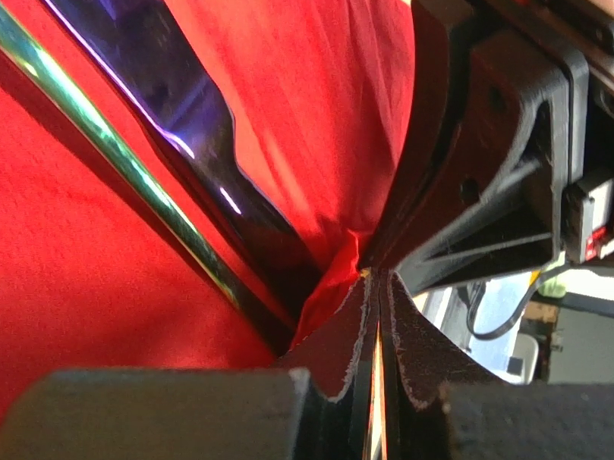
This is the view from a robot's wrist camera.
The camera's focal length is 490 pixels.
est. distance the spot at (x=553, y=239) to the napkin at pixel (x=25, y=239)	0.150 meters.
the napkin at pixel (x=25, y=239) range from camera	0.088 meters.
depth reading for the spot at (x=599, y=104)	0.109 meters.
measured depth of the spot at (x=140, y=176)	0.101 meters.
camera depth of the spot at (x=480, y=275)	0.186 meters.
